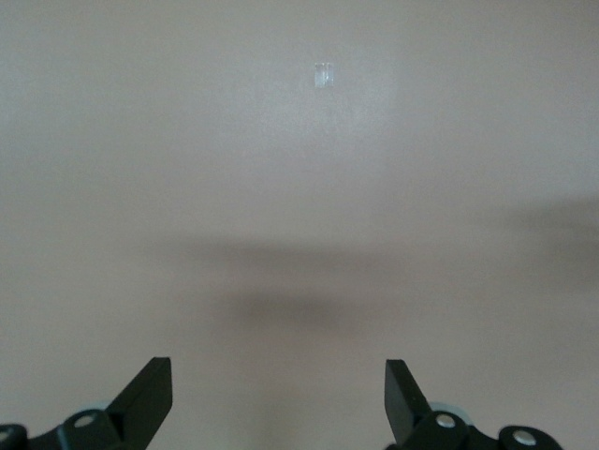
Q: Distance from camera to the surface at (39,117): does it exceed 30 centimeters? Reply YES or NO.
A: YES
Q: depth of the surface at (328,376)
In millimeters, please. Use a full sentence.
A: Looking through the camera, the surface at (328,376) is about 531 millimeters away.
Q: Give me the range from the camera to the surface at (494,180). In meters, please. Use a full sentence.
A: The surface at (494,180) appears at a camera distance of 0.481 meters.
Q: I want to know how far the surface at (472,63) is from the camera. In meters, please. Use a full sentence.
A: Along the camera's viewing axis, the surface at (472,63) is 0.455 meters out.
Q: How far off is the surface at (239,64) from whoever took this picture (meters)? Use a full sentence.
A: From the viewpoint of this photo, the surface at (239,64) is 0.456 meters away.
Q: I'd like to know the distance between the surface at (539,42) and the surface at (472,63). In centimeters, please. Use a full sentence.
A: distance from the surface at (539,42) to the surface at (472,63) is roughly 8.6 centimeters
